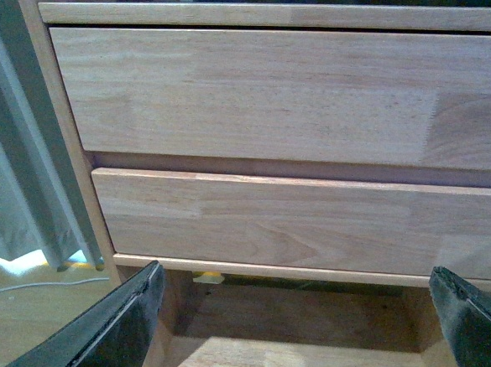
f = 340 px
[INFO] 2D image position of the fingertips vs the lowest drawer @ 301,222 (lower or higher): lower
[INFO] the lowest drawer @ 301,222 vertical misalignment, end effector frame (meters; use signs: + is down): 0.157
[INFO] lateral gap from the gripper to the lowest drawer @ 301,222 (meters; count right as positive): 0.035
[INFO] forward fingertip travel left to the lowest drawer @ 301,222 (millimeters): 273
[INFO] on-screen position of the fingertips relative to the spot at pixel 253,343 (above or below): above
